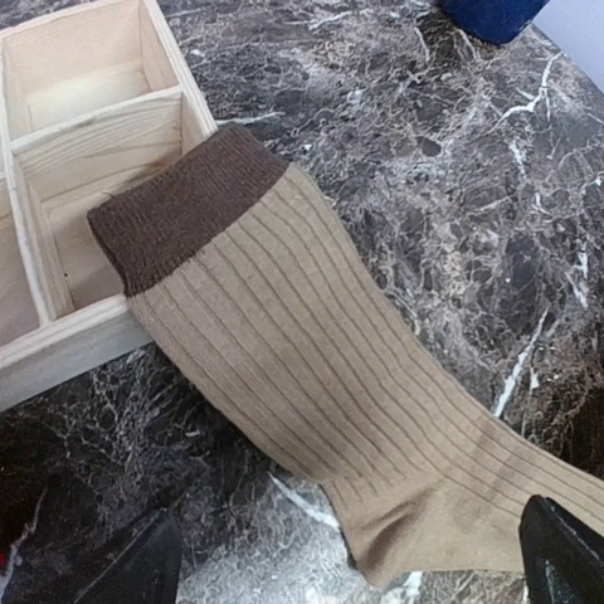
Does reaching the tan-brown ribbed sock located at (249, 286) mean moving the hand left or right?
Left
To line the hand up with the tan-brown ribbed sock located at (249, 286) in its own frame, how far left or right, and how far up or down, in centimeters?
3 cm to the left and 3 cm up
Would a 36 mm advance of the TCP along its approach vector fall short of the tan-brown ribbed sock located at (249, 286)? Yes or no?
Yes
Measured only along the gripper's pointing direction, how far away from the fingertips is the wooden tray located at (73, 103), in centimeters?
15 cm
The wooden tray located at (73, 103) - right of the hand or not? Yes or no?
No
